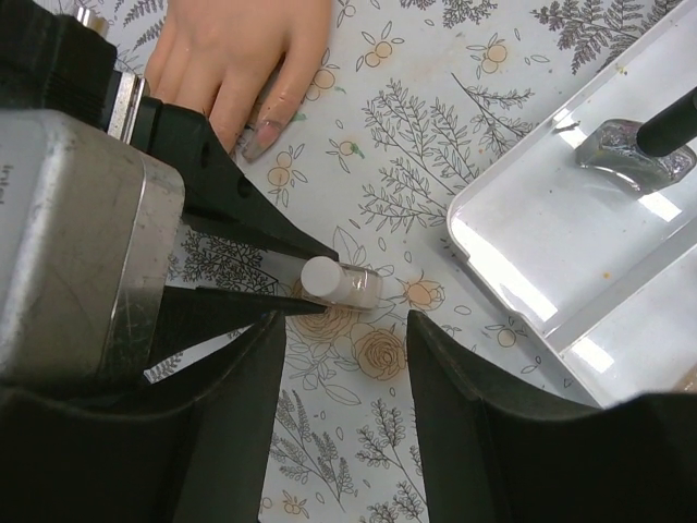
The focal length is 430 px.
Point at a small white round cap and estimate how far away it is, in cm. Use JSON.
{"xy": [325, 280], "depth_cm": 16.4}
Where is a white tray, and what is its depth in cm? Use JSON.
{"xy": [591, 260], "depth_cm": 20.9}
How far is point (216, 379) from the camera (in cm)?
8.5
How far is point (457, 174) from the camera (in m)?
0.23
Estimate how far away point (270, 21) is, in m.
0.21
